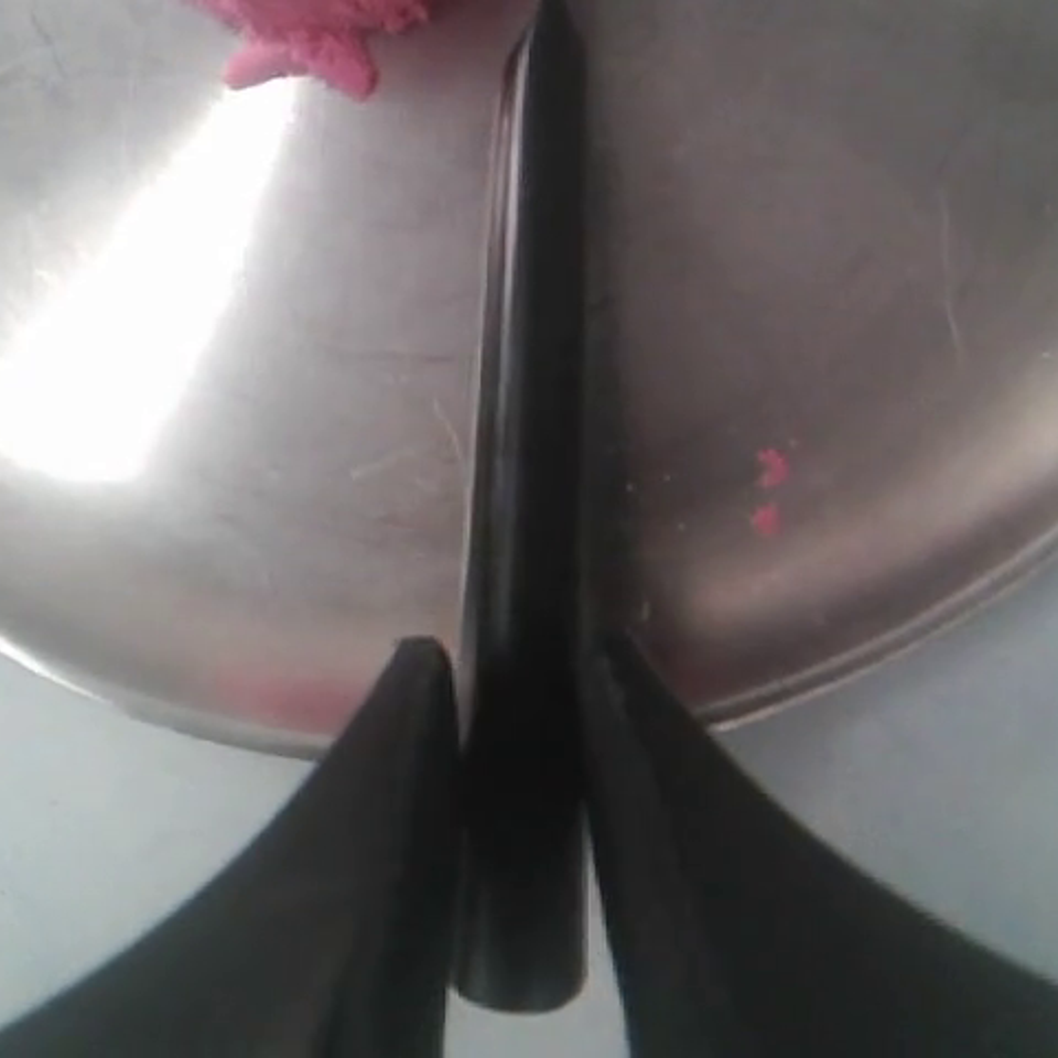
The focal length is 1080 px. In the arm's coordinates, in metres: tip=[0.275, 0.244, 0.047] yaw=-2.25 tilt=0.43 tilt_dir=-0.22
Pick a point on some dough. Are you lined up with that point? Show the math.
Dough: at (307, 34)
Where the gripper would land: (486, 772)
Error right in the image ≈ -0.031 m
Error up in the image ≈ 0.093 m
Image right, in the arm's axes = (cos(yaw), sin(yaw)) = (cos(-2.25), sin(-2.25)) = (-0.628, -0.778)
Image up, in the arm's axes = (-sin(yaw), cos(yaw)) = (0.778, -0.628)
Move = error right · image right + error up · image up = -0.031 · (-0.628, -0.778) + 0.093 · (0.778, -0.628) = (0.092, -0.034) m
Goal = tip + move = (0.275, 0.244) + (0.092, -0.034) = (0.367, 0.210) m
Length of the move = √(0.092² + (-0.034)²) = 0.098 m
Lined up (within 0.02 m)? 0.098 ≥ 0.02, so no
